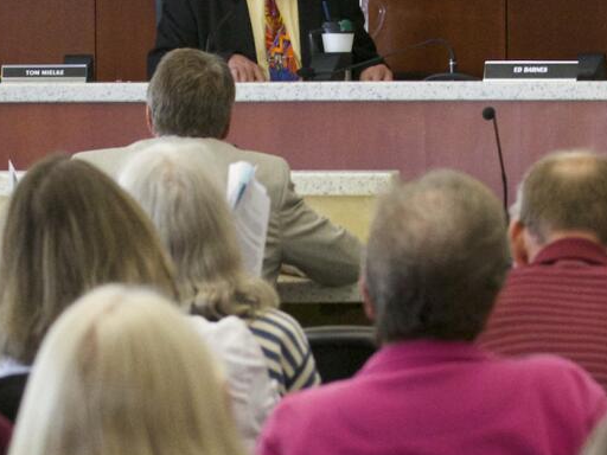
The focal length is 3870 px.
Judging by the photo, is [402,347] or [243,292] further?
[243,292]

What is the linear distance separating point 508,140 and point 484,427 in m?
6.87

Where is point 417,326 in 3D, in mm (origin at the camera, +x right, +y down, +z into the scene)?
(137, 118, 4626)

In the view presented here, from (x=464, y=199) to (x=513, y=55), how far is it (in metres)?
11.7

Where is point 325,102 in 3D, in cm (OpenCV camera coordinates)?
(6, -37, 1134)

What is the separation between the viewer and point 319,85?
36.8 feet

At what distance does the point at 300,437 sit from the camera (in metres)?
4.35

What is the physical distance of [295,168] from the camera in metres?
11.5

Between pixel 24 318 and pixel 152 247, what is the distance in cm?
21

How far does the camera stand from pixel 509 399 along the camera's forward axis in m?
4.40

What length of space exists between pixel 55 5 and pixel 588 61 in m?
5.55

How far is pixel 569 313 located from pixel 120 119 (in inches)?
231

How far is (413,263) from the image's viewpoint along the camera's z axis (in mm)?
4698

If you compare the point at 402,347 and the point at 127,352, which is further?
the point at 402,347

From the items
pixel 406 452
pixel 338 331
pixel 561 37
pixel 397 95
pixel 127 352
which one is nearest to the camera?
pixel 127 352

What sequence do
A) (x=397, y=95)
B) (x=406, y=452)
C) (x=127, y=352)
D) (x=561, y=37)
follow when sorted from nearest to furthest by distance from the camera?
(x=127, y=352) → (x=406, y=452) → (x=397, y=95) → (x=561, y=37)

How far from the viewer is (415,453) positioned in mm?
4308

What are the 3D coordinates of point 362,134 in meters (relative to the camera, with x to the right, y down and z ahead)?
(0.17, -0.27, 11.34)

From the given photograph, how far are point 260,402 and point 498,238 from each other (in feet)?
2.42

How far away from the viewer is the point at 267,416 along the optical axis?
5.47 meters

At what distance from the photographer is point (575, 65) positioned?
1136cm

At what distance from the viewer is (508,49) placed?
54.2ft
